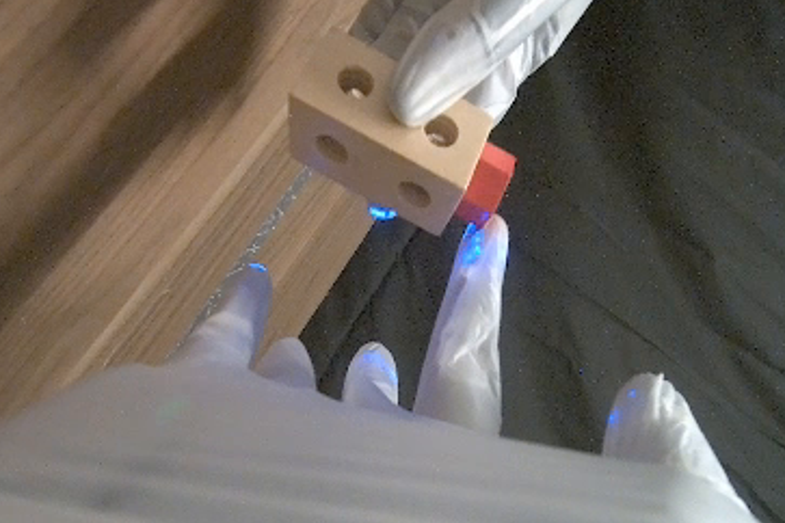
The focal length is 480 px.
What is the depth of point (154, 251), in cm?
26.9
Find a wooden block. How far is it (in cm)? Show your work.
Pixel: (379, 132)
Edge pixels: (297, 83), (468, 181)
Apparent size = sqrt((468 - 297)^2 + (181 - 83)^2) = 197 px
True size ≈ 5.9 cm
Depth = focal length * true size / apparent size = 480 * 5.9 / 197 = 14.4 cm
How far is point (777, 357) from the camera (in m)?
0.692
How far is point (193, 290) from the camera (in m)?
0.330
